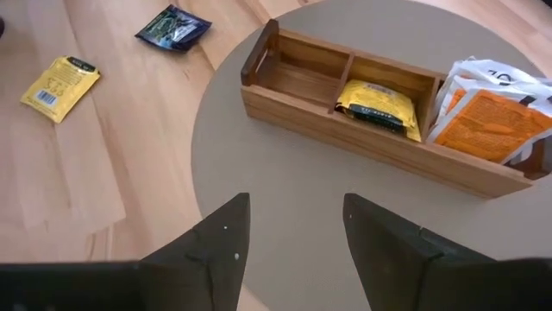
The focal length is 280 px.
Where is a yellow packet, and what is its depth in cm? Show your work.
Position in the image: (65, 81)
Opposite edges: (39, 111), (82, 61)
Span in pixels = sqrt((82 - 39)^2 + (111 - 61)^2) = 66 px
Actual span ≈ 7.3 cm
Depth = focal length * actual span / span in pixels = 280 * 7.3 / 66 = 31.0 cm
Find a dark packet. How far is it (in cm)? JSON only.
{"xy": [175, 30], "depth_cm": 32.9}
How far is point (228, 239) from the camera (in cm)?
6.9
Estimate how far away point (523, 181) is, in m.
0.204
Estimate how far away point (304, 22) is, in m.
0.334
